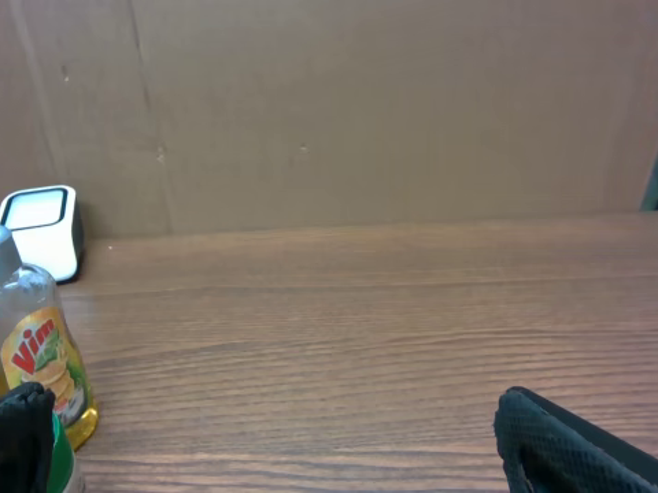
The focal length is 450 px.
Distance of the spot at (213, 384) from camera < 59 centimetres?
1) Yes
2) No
1
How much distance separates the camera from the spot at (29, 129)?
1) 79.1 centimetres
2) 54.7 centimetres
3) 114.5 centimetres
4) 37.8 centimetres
2
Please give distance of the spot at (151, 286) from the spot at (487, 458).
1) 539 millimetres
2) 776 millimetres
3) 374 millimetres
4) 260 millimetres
3
